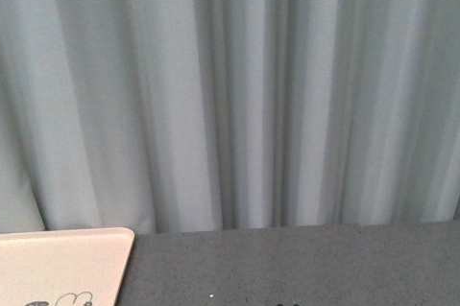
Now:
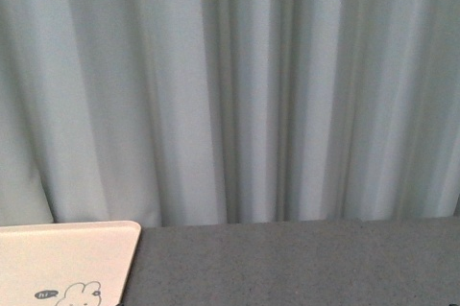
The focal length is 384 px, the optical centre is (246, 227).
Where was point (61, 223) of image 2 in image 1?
[53, 230]
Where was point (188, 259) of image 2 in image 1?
[183, 267]
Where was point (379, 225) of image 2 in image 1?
[378, 230]
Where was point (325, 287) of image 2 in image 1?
[323, 296]
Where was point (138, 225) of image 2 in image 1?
[132, 232]
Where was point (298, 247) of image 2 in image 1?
[295, 253]
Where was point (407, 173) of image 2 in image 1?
[406, 176]
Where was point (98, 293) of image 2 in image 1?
[90, 304]
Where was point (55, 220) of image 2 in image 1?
[46, 227]
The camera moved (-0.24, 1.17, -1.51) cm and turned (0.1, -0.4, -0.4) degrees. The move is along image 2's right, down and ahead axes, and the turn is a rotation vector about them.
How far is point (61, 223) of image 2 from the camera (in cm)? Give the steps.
Match in image 1: (53, 230)
Lens distortion: small
With the camera's turn undone = (53, 230) rotated by (-0.1, 0.4, 0.4) degrees = (56, 229)
Disparity in y = 229 - 223 = 6 px, too small to triangulate
Estimated depth ≈ 70.8 cm
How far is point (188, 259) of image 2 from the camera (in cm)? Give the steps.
Match in image 1: (183, 267)
Lens distortion: small
With the camera's turn undone = (183, 267) rotated by (-0.1, 0.4, 0.4) degrees = (185, 267)
Disparity in y = 267 - 259 = 8 px, too small to triangulate
Estimated depth ≈ 62.4 cm
